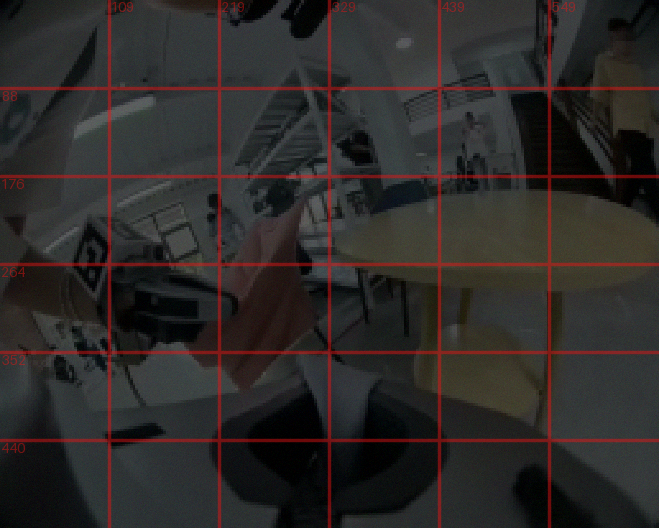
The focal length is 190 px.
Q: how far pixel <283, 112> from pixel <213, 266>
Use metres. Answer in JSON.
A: {"value_m": 1.87}
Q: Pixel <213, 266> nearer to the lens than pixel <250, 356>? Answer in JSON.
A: {"value": false}
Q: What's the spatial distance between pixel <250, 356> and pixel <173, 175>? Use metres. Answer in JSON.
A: {"value_m": 5.06}
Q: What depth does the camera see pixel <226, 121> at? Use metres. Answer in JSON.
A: {"value_m": 2.68}
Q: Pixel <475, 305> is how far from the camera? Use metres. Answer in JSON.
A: {"value_m": 1.03}
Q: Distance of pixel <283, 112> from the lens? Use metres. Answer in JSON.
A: {"value_m": 1.56}
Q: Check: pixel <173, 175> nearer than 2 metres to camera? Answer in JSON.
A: {"value": false}
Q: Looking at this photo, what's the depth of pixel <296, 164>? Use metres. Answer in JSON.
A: {"value_m": 2.16}
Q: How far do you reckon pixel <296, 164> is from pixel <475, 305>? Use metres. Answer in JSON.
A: {"value_m": 2.31}
